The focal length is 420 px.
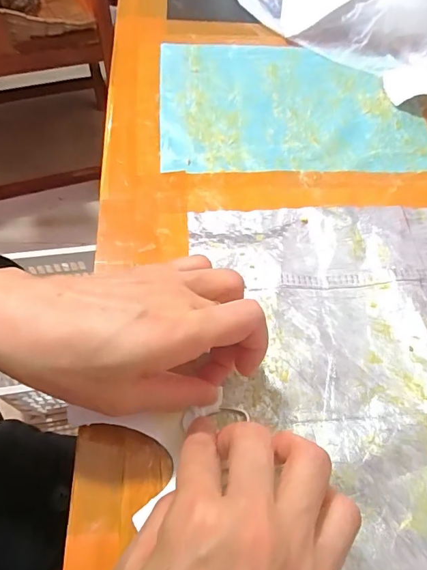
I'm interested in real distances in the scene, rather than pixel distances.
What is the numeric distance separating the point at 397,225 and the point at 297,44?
9.29 inches

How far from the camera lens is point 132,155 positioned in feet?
1.185

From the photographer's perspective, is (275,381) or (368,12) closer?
(275,381)

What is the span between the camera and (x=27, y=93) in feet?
4.661

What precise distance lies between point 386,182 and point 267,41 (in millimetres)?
207

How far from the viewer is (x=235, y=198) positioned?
1.090 ft

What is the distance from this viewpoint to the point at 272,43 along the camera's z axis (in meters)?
0.448

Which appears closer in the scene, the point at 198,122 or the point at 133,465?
the point at 133,465

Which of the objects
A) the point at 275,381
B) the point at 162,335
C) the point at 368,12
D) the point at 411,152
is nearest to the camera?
the point at 162,335

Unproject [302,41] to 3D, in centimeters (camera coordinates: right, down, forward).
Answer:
(9.1, -23.9, 44.7)

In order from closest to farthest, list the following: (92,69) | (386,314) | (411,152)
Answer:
(386,314)
(411,152)
(92,69)

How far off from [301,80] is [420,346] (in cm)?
27.8

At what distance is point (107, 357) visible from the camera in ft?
0.615

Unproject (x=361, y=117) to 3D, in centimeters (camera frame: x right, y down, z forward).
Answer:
(13.6, -14.8, 39.5)

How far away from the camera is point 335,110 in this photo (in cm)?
39.8

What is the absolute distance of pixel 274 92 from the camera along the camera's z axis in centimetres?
40.5

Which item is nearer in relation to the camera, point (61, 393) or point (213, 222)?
point (61, 393)

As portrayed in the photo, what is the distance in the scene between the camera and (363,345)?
0.895ft

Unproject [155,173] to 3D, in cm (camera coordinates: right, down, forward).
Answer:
(-4.5, -8.6, 34.9)

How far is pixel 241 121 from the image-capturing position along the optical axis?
1.279ft

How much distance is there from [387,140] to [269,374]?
9.83 inches

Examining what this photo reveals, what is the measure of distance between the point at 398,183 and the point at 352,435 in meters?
0.215

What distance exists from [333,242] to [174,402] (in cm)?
17.3
